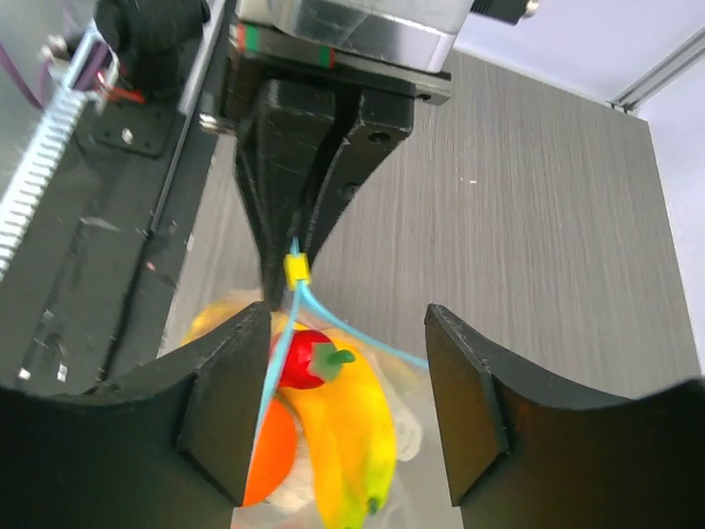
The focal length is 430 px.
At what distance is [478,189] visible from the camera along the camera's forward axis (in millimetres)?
591

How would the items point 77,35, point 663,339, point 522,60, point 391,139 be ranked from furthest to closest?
point 522,60
point 663,339
point 77,35
point 391,139

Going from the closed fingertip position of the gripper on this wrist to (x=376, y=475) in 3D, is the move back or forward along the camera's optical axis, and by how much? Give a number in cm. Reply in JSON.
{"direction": "forward", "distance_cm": 7.5}

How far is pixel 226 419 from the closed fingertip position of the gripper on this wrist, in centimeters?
6.0

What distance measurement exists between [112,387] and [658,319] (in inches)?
28.24

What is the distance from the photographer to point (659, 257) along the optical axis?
65.6 centimetres

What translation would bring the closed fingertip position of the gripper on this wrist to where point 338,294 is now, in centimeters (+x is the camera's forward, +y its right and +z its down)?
(32.4, -1.4, 1.6)

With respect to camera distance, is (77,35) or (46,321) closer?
(46,321)

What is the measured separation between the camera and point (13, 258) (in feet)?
1.264

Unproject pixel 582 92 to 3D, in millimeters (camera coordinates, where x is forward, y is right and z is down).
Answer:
(788, 421, -317)

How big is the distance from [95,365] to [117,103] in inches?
11.00

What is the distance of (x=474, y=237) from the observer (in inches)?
22.01

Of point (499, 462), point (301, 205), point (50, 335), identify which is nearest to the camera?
point (499, 462)

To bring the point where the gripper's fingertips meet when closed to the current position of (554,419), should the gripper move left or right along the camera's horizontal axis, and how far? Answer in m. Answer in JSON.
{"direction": "right", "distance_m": 0.028}

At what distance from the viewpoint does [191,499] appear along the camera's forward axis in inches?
3.10

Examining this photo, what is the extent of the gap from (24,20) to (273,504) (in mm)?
563

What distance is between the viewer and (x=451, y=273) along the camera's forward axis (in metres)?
0.529

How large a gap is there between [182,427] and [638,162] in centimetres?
85.0

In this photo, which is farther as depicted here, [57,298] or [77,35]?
[77,35]

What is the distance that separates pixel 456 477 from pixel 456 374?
2.5 centimetres

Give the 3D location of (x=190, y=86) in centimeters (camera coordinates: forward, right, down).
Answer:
(50.7, -19.4, -21.0)

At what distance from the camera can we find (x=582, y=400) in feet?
0.226

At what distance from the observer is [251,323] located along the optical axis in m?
0.123

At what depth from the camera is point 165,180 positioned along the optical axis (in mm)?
461

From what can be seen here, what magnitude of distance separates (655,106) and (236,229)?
77.7cm

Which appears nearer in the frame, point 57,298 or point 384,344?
point 57,298

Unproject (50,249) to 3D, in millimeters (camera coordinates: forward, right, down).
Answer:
(397, -283, -13)
